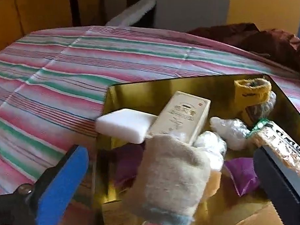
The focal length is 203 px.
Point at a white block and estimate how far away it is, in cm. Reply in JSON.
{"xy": [125, 123], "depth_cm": 22.5}
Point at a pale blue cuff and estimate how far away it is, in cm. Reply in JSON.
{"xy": [171, 176], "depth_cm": 13.6}
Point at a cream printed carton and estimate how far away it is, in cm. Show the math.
Position in the image: (181, 117)
Endpoints: (160, 113), (203, 126)
Apparent size = sqrt((203 - 160)^2 + (126 - 113)^2) = 45 px
True size: about 5.6 cm
Distance = focal length * true size / apparent size = 203 * 5.6 / 45 = 25.3 cm
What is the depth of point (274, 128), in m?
0.250
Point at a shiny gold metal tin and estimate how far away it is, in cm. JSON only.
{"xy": [293, 111], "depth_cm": 25.6}
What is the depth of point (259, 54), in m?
0.473
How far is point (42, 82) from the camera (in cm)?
38.3
